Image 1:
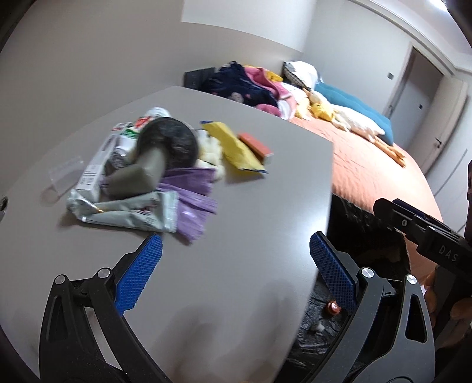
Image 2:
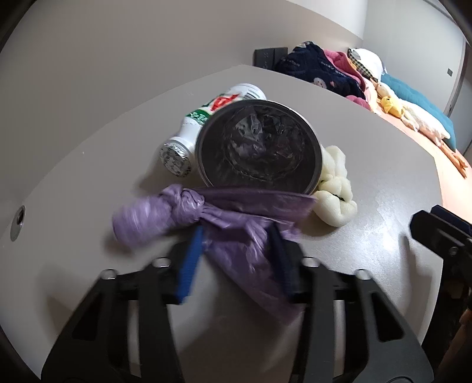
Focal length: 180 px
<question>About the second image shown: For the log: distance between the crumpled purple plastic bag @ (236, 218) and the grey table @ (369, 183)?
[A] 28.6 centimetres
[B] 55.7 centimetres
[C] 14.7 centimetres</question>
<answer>[C]</answer>
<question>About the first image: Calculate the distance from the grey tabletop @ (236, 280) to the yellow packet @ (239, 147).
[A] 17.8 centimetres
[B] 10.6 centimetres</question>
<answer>[A]</answer>
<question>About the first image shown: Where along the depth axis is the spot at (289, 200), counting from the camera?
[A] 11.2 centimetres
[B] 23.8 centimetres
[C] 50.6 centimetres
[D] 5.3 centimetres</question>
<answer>[B]</answer>
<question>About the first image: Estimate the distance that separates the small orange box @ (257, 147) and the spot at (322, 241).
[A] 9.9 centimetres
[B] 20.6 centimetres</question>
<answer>[B]</answer>
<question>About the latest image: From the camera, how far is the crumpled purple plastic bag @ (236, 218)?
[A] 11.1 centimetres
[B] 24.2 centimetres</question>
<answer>[A]</answer>
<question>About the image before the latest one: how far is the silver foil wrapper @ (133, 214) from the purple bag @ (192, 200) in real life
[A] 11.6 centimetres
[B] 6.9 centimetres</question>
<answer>[B]</answer>
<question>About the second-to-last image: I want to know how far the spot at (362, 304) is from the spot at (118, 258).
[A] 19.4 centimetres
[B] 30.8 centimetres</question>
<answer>[A]</answer>
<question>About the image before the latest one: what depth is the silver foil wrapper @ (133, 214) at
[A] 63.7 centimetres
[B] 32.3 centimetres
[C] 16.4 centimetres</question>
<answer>[C]</answer>
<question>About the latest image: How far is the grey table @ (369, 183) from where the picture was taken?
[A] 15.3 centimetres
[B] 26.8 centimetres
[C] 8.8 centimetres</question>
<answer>[A]</answer>
